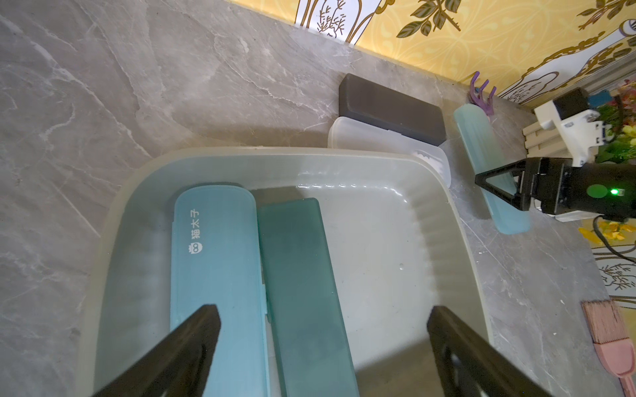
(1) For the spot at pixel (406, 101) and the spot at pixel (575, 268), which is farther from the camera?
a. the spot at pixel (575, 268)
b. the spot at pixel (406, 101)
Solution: a.
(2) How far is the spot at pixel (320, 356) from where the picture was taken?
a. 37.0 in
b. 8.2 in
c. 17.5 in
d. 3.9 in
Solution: b.
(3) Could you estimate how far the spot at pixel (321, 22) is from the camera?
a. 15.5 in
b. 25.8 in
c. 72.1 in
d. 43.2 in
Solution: a.
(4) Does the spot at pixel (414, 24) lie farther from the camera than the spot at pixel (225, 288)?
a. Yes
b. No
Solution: a.
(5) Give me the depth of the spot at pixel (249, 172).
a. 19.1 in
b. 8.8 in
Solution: b.
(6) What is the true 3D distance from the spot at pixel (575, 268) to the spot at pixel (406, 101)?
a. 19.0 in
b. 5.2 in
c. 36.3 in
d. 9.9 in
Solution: a.
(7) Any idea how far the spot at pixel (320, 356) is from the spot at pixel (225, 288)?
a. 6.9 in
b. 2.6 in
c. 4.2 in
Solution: c.
